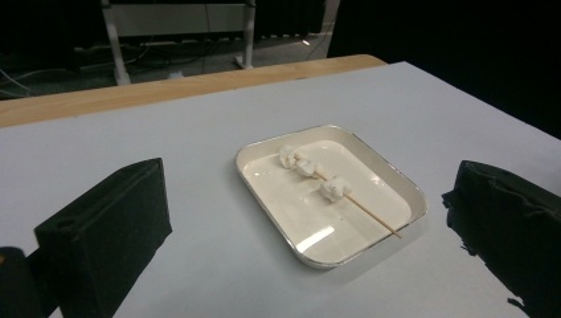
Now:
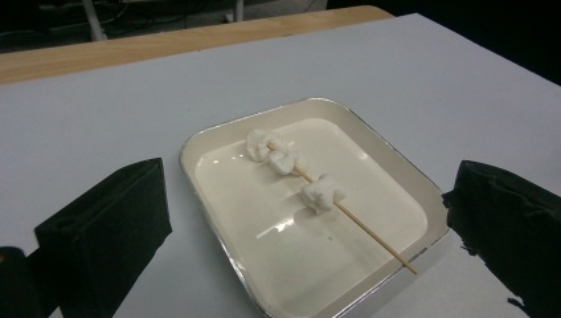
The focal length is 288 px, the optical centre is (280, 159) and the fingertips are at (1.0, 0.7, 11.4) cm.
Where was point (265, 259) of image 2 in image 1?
[297, 231]
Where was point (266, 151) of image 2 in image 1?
[293, 160]
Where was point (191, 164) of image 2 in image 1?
[241, 168]
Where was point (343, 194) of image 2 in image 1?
[350, 188]
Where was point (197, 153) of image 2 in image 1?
[245, 160]
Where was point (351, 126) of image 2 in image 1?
[353, 146]
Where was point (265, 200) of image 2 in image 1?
[294, 194]
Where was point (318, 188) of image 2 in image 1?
[332, 183]
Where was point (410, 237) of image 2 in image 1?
[399, 221]
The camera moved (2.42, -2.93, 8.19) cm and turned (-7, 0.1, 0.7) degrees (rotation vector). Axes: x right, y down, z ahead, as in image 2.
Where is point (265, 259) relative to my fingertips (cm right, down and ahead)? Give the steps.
Same point in image 1: (297, 231)
Lens distortion: small
Without the rotation = (297, 231) rotated by (7, -0.1, -0.7) degrees = (297, 194)
Shift in y = 194 - 259 = -65 px
Pixels from centre = 194 - 159 = 35 px
Depth = (focal length * move down - pixels from centre * move ahead) / shift = (288 * (-2.93) - 35 * 8.19) / (-65) = (-843.84 - 286.65) / (-65) = -1130.49 / (-65) = 17.4 cm
Right of the camera = (x - centre x) * depth / focal length = (265 - 280) * 17.4 / 288 = -0.9 cm
Down from the camera = (y - centre y) * depth / focal length = (259 - 159) * 17.4 / 288 = 6.0 cm
Offset = (right, down, depth) - fingertips = (-0.9, 6.0, 17.4) - (1.0, 0.7, 11.4) = (-1.9, 5.3, 6.0) cm
If I closed now, would that point be between the fingertips? no
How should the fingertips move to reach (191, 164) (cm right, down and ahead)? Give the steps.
Same point in image 1: (241, 168)
Lens distortion: small
Without the rotation = (241, 168) rotated by (7, -0.1, -0.7) degrees = (240, 133)
Shift in x = 240 - 191 = 49 px
Pixels from centre = 240 - 280 = -40 px
Depth = (focal length * move right - pixels from centre * move ahead) / shift = (288 * 2.42 - (-40) * 8.19) / 49 = (696.96 - (-327.6)) / 49 = 1024.56 / 49 = 20.9 cm
Right of the camera = (x - centre x) * depth / focal length = (191 - 280) * 20.9 / 288 = -6.5 cm
Down from the camera = (y - centre y) * depth / focal length = (164 - 159) * 20.9 / 288 = 0.4 cm
Offset = (right, down, depth) - fingertips = (-6.5, 0.4, 20.9) - (1.0, 0.7, 11.4) = (-7.5, -0.3, 9.5) cm
If I closed now, would that point be between the fingertips? no
